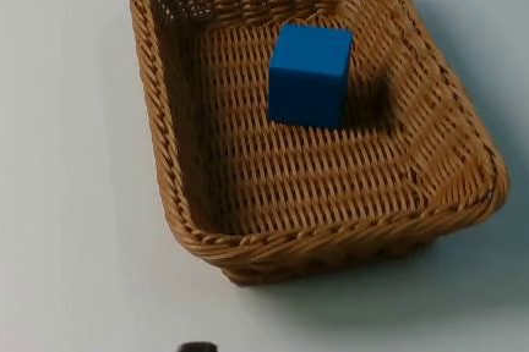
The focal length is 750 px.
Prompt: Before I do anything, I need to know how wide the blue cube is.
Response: 52 millimetres.

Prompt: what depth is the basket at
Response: 482 millimetres.

